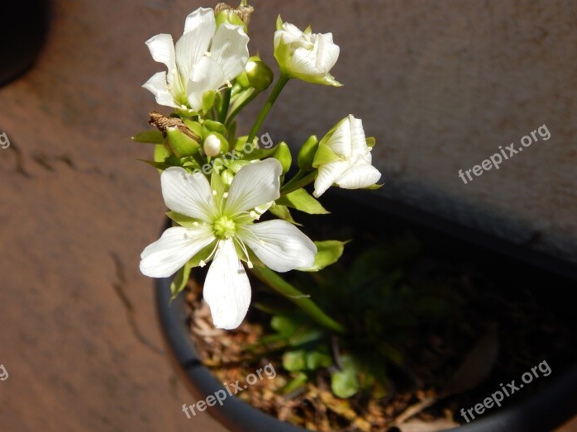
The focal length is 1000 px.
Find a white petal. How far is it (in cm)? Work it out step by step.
Pixel: (227, 287)
Opposite edges: (225, 240), (229, 328)
Size in the image = sqrt((229 - 225)**2 + (328 - 240)**2) = 88 px
Real size ~ 1.2 cm
Distance = focal length * real size / size in the image = 1000 * 1.2 / 88 = 13.6 cm
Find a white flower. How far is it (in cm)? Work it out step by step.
Pixel: (226, 234)
Opposite edges: (164, 231), (316, 253)
Size in the image = sqrt((316 - 164)**2 + (253 - 231)**2) = 154 px
Real size ~ 2.0 cm
Distance = focal length * real size / size in the image = 1000 * 2.0 / 154 = 13.0 cm
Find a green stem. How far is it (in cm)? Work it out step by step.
Pixel: (297, 298)
Opposite edges: (254, 267), (345, 333)
Size in the image = sqrt((345 - 254)**2 + (333 - 267)**2) = 112 px
Real size ~ 1.6 cm
Distance = focal length * real size / size in the image = 1000 * 1.6 / 112 = 14.3 cm
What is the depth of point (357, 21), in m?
0.17
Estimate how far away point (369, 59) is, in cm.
17.8
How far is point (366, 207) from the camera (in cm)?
18.4
